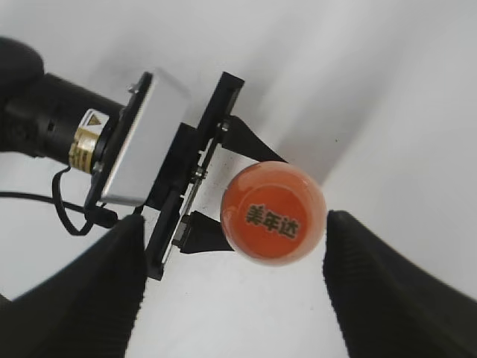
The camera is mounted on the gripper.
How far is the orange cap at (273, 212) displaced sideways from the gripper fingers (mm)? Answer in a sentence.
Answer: The left/right gap between the gripper fingers and the orange cap at (273, 212) measures 16 mm to the right.
